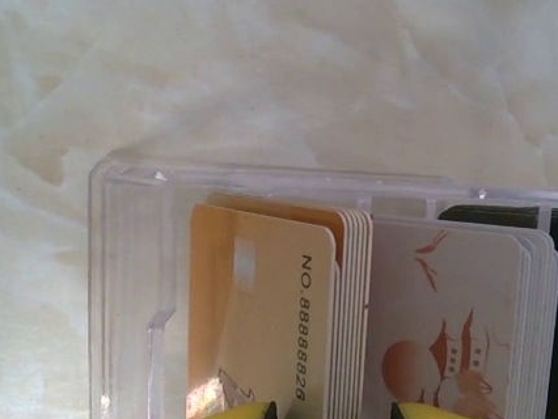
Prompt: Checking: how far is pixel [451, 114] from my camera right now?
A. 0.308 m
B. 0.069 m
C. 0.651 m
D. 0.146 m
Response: D.

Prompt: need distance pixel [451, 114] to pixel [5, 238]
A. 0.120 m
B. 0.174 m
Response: A.

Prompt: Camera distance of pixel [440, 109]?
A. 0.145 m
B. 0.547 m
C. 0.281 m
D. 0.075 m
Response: A.

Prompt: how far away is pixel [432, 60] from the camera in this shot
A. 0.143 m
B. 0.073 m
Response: A.

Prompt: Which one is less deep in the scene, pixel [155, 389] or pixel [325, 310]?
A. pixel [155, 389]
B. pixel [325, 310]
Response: B.

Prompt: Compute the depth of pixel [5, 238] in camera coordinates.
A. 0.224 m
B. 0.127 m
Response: B.

